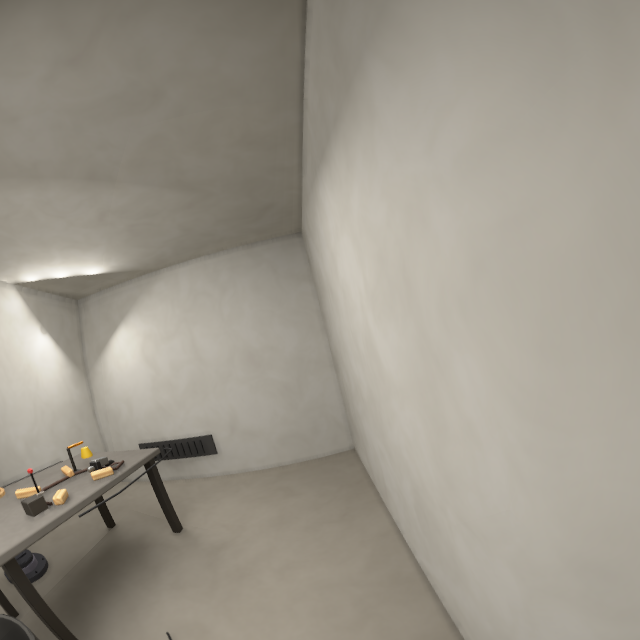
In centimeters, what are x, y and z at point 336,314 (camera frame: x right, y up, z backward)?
(12.4, 4.1, -209.7)

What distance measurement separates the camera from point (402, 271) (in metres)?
0.72

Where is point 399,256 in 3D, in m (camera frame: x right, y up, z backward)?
(0.211, 0.169, -0.710)

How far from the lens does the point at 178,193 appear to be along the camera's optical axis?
1805mm

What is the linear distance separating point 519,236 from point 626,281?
16.3cm

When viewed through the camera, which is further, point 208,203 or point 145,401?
point 145,401

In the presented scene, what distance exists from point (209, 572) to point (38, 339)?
3.08 meters

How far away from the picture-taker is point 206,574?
1168mm

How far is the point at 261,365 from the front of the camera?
121.04 inches

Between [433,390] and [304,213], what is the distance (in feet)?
7.48

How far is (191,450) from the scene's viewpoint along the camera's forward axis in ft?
9.47

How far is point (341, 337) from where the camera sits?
6.951 feet

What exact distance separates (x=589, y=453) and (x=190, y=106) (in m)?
1.85

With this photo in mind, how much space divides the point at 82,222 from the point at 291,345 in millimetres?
2454

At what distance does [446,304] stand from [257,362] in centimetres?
276.5

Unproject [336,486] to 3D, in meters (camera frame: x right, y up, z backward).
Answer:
(0.150, -1.512, -2.234)

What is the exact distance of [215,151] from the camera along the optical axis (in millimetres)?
1501

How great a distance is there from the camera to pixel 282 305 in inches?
124.14

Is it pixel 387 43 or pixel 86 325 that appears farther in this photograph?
pixel 86 325

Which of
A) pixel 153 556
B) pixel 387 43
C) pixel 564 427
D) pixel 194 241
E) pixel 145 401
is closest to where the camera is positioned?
pixel 564 427

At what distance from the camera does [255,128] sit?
140.2 cm

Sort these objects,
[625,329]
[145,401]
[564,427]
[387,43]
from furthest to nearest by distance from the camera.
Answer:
[145,401]
[387,43]
[564,427]
[625,329]

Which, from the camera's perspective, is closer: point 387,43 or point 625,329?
point 625,329
